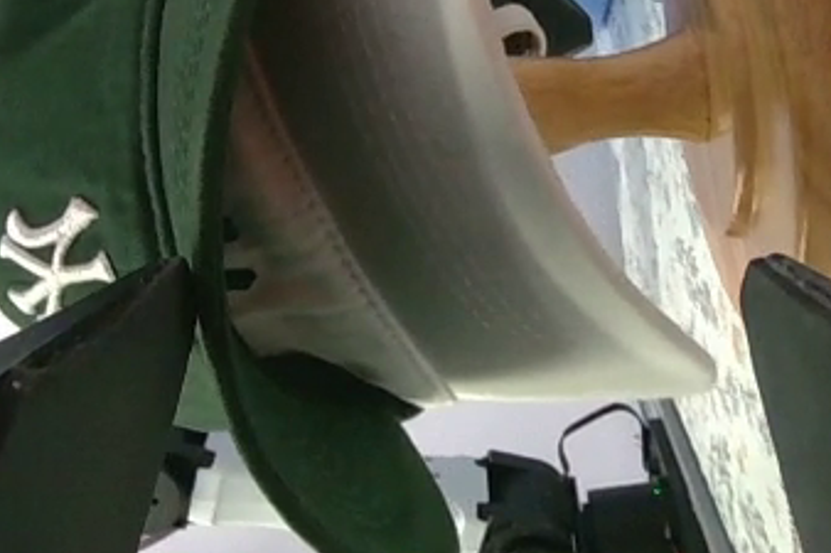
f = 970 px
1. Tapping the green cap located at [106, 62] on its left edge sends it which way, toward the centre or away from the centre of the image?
toward the centre
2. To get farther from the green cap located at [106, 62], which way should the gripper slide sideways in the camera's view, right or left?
right
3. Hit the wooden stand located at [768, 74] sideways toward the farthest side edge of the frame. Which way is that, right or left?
left
